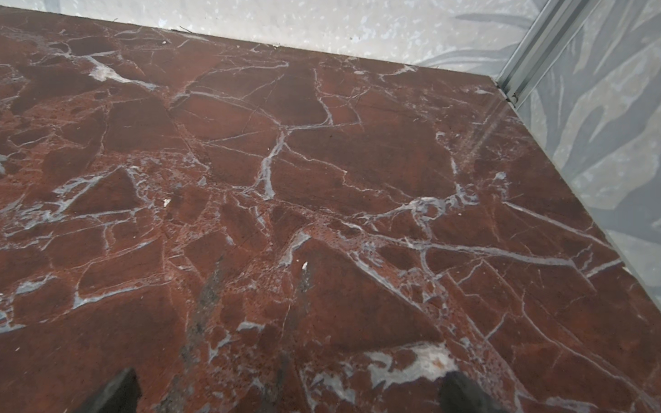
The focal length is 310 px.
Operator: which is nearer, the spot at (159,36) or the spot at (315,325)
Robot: The spot at (315,325)
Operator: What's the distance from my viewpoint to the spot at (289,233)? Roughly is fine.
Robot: 21cm
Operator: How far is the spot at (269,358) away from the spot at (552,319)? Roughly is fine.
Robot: 18cm
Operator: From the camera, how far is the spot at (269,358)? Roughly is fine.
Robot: 16cm
